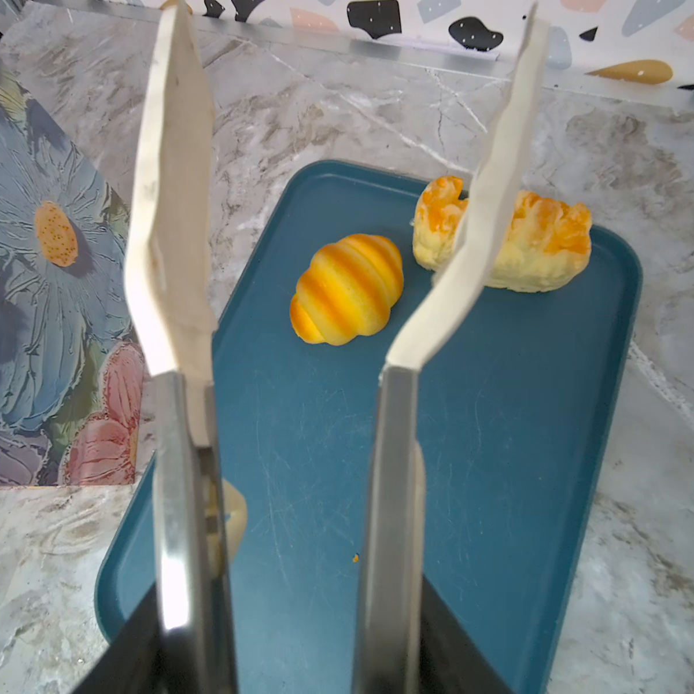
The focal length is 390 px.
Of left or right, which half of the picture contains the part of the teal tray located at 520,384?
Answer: right
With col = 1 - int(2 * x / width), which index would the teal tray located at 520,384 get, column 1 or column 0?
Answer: column 0
